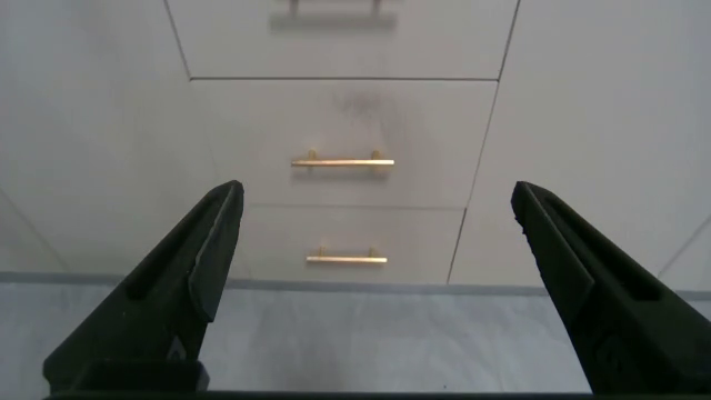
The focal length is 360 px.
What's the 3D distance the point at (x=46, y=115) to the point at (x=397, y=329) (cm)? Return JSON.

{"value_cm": 73.1}

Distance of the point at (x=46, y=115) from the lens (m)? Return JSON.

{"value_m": 0.532}

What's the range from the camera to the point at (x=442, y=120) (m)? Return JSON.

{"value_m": 0.518}

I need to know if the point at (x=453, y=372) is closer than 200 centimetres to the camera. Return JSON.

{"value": true}

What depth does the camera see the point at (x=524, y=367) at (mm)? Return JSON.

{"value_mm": 733}

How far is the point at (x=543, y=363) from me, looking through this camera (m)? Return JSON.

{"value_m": 0.736}

